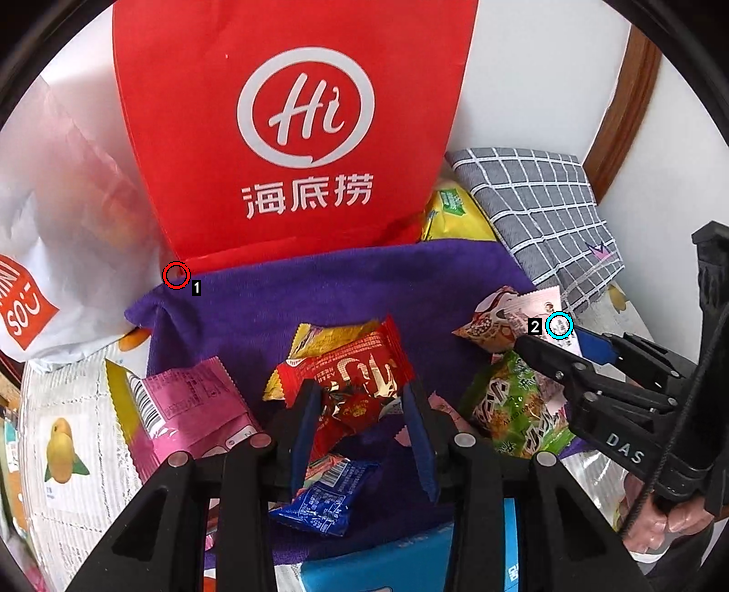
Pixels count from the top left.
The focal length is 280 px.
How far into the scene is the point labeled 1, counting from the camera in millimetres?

225

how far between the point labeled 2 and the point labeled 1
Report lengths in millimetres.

318

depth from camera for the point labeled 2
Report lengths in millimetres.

148

